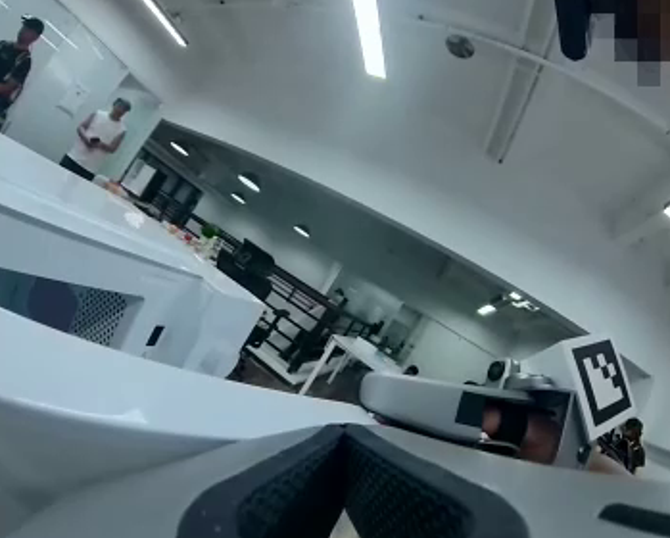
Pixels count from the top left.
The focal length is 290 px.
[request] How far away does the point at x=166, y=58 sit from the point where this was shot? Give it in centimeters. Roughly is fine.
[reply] About 401 centimetres.
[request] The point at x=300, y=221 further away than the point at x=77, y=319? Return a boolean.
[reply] True
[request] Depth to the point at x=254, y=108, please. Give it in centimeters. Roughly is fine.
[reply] About 392 centimetres.
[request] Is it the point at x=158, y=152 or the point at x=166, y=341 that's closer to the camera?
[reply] The point at x=166, y=341.
